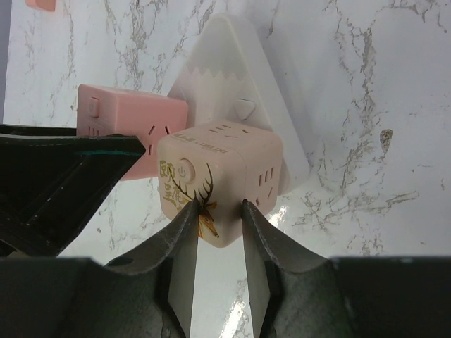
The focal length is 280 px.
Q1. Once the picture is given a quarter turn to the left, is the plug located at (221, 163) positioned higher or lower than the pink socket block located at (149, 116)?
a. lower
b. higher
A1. b

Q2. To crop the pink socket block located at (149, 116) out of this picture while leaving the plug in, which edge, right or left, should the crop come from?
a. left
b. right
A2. a

